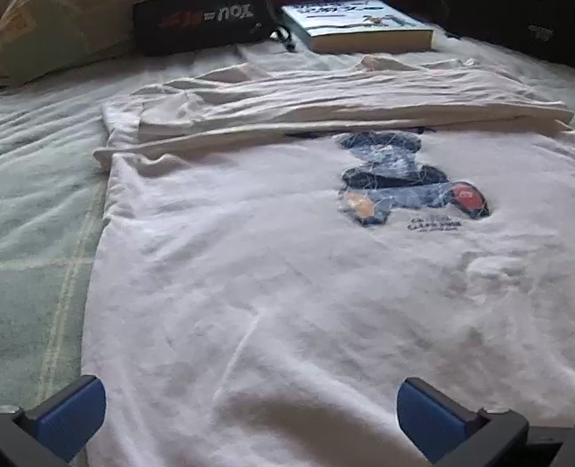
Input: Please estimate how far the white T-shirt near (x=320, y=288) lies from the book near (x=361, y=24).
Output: It's about 21.6 inches.
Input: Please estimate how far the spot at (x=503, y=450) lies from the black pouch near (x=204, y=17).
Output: It's about 26.8 inches.
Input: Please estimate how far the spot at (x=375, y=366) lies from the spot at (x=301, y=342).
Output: It's about 1.3 inches.
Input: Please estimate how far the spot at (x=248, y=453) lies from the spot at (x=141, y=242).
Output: It's about 5.6 inches.
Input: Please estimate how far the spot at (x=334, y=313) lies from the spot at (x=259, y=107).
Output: It's about 9.7 inches.
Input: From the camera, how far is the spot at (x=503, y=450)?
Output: Looks like 2.8 inches.
